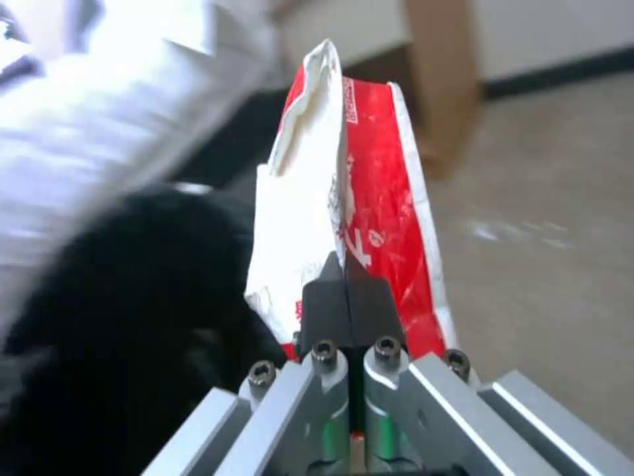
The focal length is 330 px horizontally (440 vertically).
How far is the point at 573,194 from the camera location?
59.6 cm

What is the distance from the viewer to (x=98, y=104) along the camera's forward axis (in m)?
0.648

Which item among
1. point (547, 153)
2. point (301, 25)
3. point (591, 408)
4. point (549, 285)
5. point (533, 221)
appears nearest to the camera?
point (591, 408)

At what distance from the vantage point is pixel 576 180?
616mm

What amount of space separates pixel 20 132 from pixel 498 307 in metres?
0.858

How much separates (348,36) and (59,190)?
64.9cm

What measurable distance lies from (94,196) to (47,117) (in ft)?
0.429

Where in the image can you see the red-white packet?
(370, 218)

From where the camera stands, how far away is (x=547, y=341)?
1.477 feet

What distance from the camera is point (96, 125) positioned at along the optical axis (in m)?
0.643

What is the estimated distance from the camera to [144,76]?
69.7 centimetres

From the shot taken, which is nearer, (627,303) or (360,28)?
(627,303)

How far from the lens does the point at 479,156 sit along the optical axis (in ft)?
2.683

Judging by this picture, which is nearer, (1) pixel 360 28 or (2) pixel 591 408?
(2) pixel 591 408

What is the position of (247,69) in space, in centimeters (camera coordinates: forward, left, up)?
(83.9, 17.9, 32.2)

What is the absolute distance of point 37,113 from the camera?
597 mm

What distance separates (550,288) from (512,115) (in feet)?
1.657

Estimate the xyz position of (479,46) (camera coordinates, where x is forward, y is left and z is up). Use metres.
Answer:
(0.914, -0.460, 0.400)
